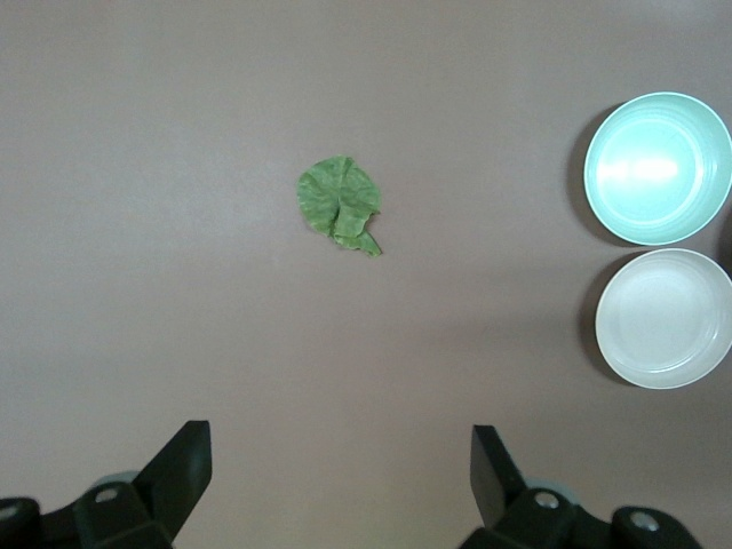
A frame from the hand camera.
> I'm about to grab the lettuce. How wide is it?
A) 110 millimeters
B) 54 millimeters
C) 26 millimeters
A
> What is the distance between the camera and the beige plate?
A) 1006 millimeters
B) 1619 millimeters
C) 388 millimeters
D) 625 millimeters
D
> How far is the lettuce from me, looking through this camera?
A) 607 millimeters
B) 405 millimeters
A
